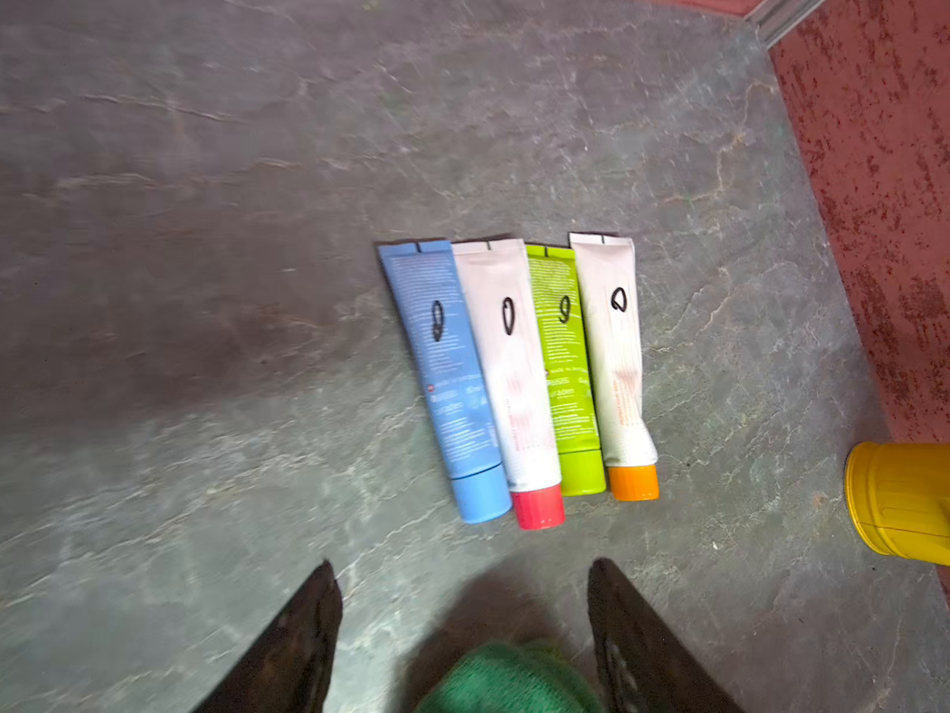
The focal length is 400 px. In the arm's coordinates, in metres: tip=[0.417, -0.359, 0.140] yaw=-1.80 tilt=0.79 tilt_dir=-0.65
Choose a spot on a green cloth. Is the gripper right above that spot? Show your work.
Green cloth: at (506, 679)
Going straight down, the gripper lands at: (376, 513)
Error right in the picture: about 0.057 m
Error up in the picture: about -0.067 m
Picture right, in the arm's axes = (cos(yaw), sin(yaw)) = (cos(-1.80), sin(-1.80)) = (-0.227, -0.974)
Picture up, in the arm's axes = (-sin(yaw), cos(yaw)) = (0.974, -0.227)
Move = error right * picture right + error up * picture up = 0.057 * (-0.227, -0.974) + (-0.067) * (0.974, -0.227) = (-0.078, -0.040) m
Target = tip + move = (0.417, -0.359) + (-0.078, -0.040) = (0.339, -0.399) m
Distance to move = sqrt((-0.078)^2 + (-0.040)^2) = 0.088 m
Lined up (within 0.02 m)? 0.088 >= 0.02, so no
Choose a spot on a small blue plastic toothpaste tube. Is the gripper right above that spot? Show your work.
Small blue plastic toothpaste tube: at (418, 265)
Going straight down, the gripper lands at: (376, 513)
Error right in the picture: about 0.017 m
Error up in the picture: about 0.127 m
Picture right, in the arm's axes = (cos(yaw), sin(yaw)) = (cos(-1.80), sin(-1.80)) = (-0.227, -0.974)
Picture up, in the arm's axes = (-sin(yaw), cos(yaw)) = (0.974, -0.227)
Move = error right * picture right + error up * picture up = 0.017 * (-0.227, -0.974) + 0.127 * (0.974, -0.227) = (0.120, -0.045) m
Target = tip + move = (0.417, -0.359) + (0.120, -0.045) = (0.537, -0.404) m
Distance to move = sqrt(0.120^2 + (-0.045)^2) = 0.128 m
Lined up (within 0.02 m)? 0.128 >= 0.02, so no
